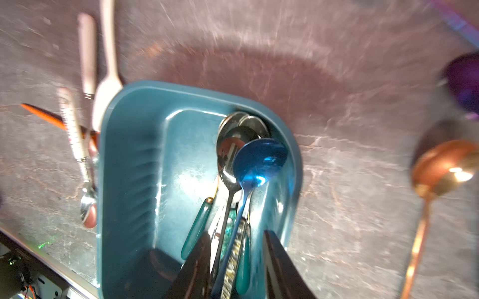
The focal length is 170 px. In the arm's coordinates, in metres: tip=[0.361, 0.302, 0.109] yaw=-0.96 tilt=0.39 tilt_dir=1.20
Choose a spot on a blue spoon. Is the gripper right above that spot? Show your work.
Blue spoon: at (259, 157)
Where the gripper would land: (251, 199)
Error right in the picture ≈ 0.008 m
Error up in the picture ≈ 0.039 m
Picture right, in the arm's axes = (cos(yaw), sin(yaw)) = (cos(-0.96), sin(-0.96)) = (0.574, -0.819)
Picture up, in the arm's axes = (-sin(yaw), cos(yaw)) = (0.819, 0.574)
Move = error right · picture right + error up · picture up = 0.008 · (0.574, -0.819) + 0.039 · (0.819, 0.574) = (0.037, 0.016) m
Target = tip + move = (0.361, 0.302) + (0.037, 0.016) = (0.398, 0.318) m
Length of the move = √(0.037² + 0.016²) = 0.040 m
Lined up (within 0.02 m)? 0.040 ≥ 0.02, so no
